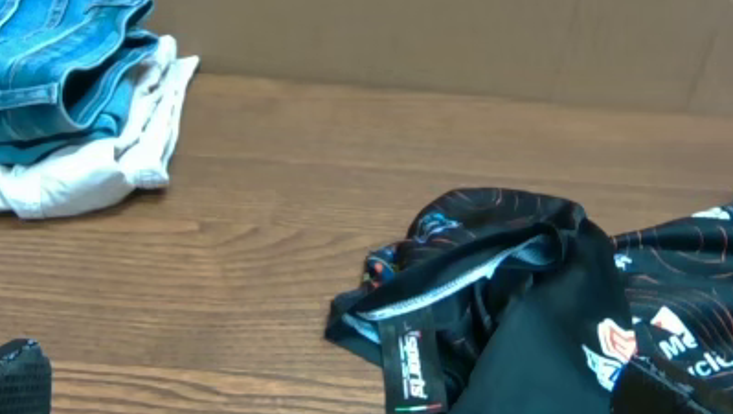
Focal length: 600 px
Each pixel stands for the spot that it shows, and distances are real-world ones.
**How far from the spot at pixel [548, 230] is the spot at pixel [577, 19]?**
31.5 centimeters

**How far from the spot at pixel [537, 21] is the spot at pixel [236, 400]?**
46.0 centimeters

**How far from the spot at pixel [392, 251] is the spot at pixel [107, 345]?**
16.9 centimeters

**Of the spot at pixel [577, 19] and the spot at pixel [548, 230], which lies nearer to the camera?**
the spot at pixel [548, 230]

**nearer the camera? the spot at pixel [392, 251] or the spot at pixel [236, 400]**
the spot at pixel [236, 400]

